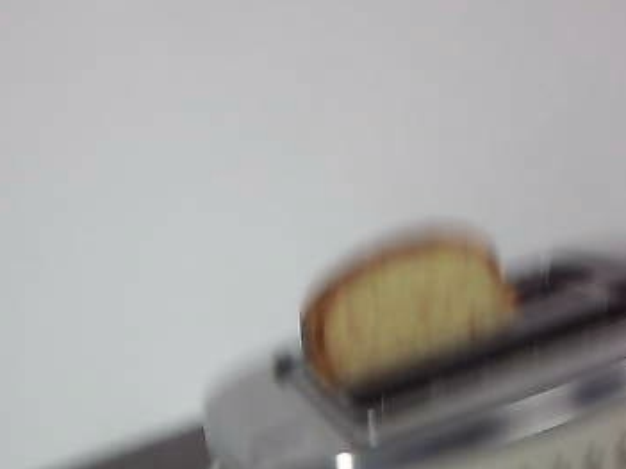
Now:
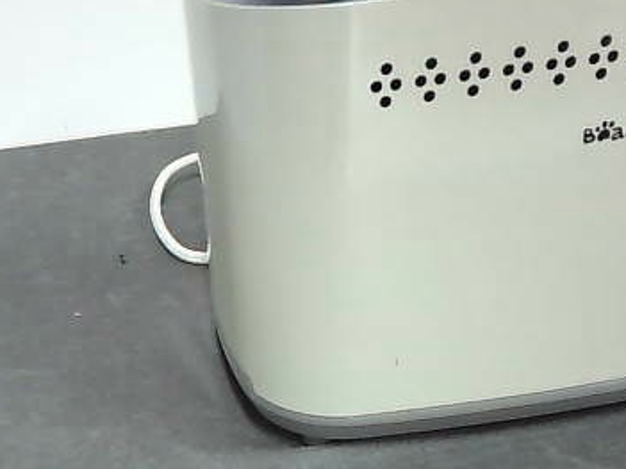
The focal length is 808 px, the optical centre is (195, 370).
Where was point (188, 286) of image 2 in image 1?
out of view
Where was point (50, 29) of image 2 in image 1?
[90, 370]
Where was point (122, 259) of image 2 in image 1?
out of view
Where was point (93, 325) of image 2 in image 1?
out of view
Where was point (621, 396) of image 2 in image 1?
out of view
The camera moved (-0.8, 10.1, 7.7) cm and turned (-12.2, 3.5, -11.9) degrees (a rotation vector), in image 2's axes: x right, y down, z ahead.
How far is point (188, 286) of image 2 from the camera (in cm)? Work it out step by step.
In image 1: out of view, so can't triangulate
Depth by eye ≈ 47.8 cm
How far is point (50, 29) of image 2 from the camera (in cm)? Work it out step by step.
In image 1: (90, 370)
Lens distortion: small
Without the rotation = (90, 370) rotated by (12.2, -3.5, 11.9) degrees = (57, 168)
Disparity in y = 168 - 29 = 139 px
Pixels from centre = 168 - 370 = -202 px
Depth = (focal length × move down - pixels from centre × move ahead) / disparity = (808 × 10.1 - (-202) × 7.7) / 139 = (8160.8 - (-1555.4)) / 139 = 9716.2 / 139 = 69.9 cm
